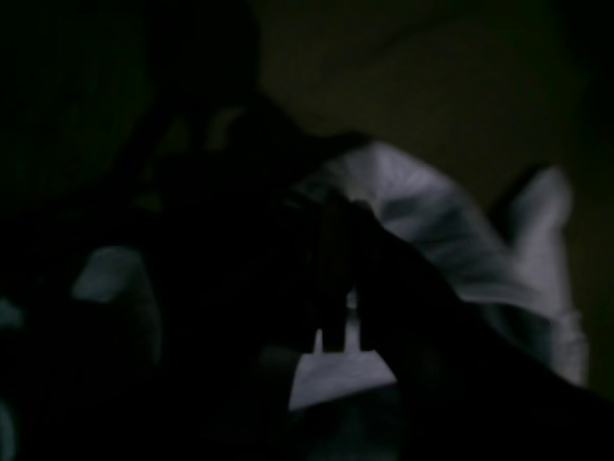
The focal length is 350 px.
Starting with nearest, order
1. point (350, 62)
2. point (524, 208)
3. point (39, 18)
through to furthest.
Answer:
1. point (39, 18)
2. point (350, 62)
3. point (524, 208)

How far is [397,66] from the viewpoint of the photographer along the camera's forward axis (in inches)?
7.09

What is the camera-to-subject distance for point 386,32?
0.568 feet

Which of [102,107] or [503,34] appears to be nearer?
[102,107]

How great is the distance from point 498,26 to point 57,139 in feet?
0.788

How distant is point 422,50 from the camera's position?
0.185 meters

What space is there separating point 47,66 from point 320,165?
102 millimetres

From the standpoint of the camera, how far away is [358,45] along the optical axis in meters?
0.168

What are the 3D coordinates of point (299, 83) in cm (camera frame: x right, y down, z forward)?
(-0.3, -6.6, 16.0)

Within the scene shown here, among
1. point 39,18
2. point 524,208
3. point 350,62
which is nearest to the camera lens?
point 39,18

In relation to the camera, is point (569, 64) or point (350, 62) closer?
point (350, 62)

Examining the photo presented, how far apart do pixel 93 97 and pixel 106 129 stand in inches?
0.42

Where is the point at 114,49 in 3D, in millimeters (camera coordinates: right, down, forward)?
(-66, -63, 129)

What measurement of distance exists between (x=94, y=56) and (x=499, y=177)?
239 millimetres

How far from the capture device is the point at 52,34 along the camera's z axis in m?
0.121

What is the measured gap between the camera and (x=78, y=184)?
0.133 meters

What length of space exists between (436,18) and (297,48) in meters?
0.088

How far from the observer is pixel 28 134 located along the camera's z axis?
12.4cm

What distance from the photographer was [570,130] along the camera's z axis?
26.6cm

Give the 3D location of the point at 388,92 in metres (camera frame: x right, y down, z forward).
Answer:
(0.044, -0.073, 0.182)

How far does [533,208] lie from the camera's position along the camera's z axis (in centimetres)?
24.1

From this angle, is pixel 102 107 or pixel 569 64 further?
pixel 569 64

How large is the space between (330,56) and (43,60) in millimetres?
108
